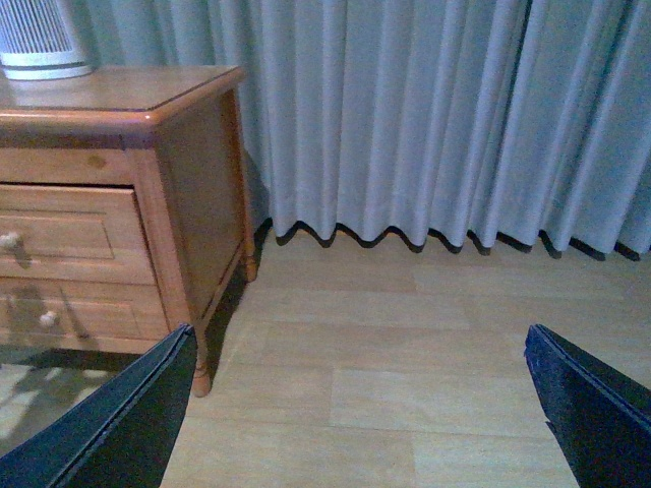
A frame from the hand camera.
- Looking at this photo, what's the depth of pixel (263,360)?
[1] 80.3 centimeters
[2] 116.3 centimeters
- [1] 80.3 centimeters
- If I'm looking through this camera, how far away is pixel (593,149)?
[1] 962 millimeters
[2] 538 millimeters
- [1] 962 millimeters
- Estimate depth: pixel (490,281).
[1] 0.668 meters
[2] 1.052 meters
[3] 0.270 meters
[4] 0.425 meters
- [2] 1.052 meters
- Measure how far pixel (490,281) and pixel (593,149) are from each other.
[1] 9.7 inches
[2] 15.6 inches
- [2] 15.6 inches
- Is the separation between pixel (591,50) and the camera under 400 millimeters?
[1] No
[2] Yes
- [1] No
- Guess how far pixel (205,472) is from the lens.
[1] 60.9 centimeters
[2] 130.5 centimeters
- [1] 60.9 centimeters
